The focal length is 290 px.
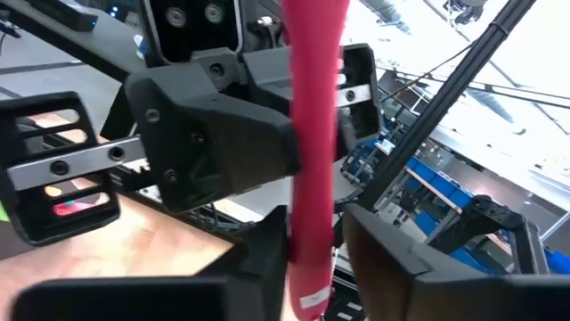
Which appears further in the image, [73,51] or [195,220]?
[73,51]

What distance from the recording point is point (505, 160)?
4.778 meters

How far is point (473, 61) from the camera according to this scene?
0.574m

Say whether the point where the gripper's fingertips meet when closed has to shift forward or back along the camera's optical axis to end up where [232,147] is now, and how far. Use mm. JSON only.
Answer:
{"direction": "back", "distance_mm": 18}

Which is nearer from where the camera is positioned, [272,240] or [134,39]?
[272,240]

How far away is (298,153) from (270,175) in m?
0.013

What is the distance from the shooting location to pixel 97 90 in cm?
288.1

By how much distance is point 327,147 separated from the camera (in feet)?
0.233

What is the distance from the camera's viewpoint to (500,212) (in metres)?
0.548

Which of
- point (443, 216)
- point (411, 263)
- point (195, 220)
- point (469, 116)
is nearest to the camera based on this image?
point (411, 263)

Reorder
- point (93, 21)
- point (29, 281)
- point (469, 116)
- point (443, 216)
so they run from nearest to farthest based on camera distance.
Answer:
1. point (29, 281)
2. point (93, 21)
3. point (443, 216)
4. point (469, 116)

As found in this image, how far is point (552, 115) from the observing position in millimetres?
4247

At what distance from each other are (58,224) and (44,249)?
0.382 m

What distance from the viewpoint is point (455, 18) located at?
3703mm

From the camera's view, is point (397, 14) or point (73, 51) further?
point (397, 14)

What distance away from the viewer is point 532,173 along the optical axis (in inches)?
175.47

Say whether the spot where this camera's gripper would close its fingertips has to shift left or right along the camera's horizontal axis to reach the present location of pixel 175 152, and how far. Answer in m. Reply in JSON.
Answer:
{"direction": "left", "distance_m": 0.055}

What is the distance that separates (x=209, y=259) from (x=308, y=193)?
0.555 m

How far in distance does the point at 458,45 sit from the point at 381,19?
49.03 inches

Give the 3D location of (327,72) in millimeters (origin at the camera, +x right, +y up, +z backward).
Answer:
(9, 19, -61)

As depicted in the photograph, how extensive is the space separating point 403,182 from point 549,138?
7.280 feet

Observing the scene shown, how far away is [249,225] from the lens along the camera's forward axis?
67.2 cm

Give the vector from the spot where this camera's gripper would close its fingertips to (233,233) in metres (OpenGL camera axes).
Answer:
(-0.132, -0.139, -0.548)

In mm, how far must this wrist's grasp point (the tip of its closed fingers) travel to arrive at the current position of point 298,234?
28

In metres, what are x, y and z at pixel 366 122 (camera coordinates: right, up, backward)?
(0.049, 0.025, -0.180)

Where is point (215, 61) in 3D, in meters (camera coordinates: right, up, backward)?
(-0.035, 0.049, -0.140)

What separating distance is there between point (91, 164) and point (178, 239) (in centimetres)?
49.5
